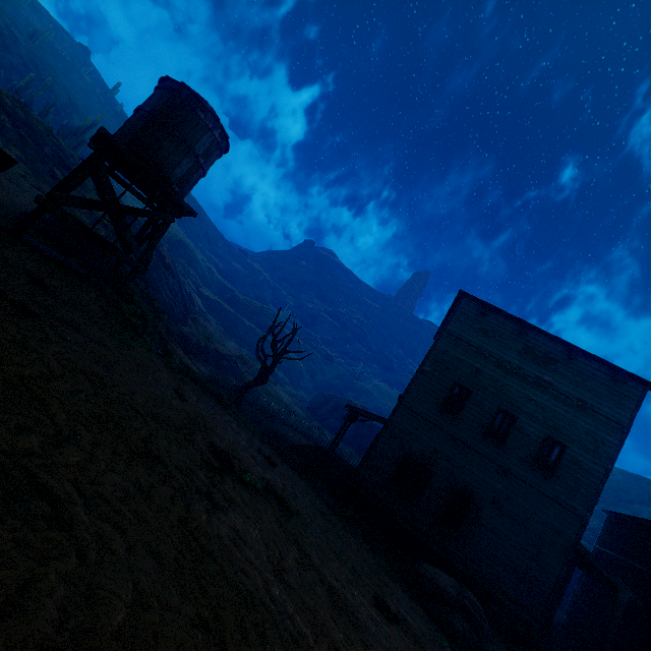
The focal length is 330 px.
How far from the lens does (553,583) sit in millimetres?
11891

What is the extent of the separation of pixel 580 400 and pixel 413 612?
10937 mm

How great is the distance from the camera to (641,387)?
1336cm

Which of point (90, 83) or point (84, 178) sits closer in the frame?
point (84, 178)

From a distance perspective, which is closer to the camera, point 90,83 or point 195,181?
point 195,181

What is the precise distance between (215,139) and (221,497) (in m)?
10.5

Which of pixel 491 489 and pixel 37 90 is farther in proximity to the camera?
pixel 37 90

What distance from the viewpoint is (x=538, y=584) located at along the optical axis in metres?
11.9

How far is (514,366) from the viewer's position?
1438cm

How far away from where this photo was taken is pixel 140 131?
30.5 feet

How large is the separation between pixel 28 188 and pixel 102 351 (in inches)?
602

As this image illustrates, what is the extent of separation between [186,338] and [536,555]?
2457 centimetres

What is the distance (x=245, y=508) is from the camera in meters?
4.64

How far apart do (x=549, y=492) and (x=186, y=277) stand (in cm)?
4941

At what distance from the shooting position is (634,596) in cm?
1141

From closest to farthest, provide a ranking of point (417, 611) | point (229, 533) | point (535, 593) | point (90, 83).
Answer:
point (229, 533)
point (417, 611)
point (535, 593)
point (90, 83)

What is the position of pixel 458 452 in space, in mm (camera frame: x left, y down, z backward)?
(-5588, 5331, -13703)

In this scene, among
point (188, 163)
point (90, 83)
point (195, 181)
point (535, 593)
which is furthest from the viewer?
point (90, 83)

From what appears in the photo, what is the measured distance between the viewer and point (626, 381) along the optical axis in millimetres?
13500

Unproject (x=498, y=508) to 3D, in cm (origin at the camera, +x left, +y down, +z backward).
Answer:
(-685, 721, -1286)

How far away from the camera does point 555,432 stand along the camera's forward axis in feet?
43.8

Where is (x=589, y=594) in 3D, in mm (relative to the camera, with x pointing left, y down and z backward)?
(-14128, 14400, -17422)

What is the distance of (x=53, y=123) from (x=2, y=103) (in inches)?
1231
